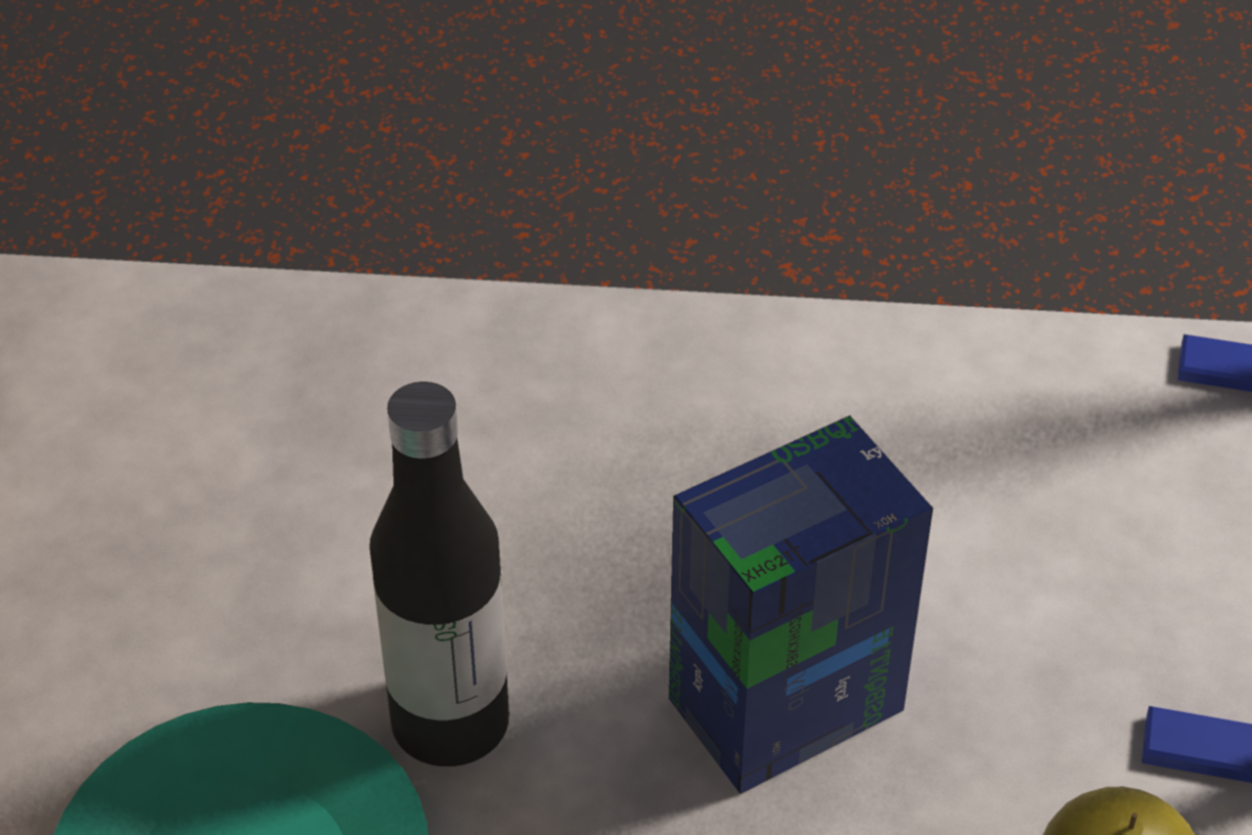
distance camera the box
1090 mm
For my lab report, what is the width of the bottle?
59 mm
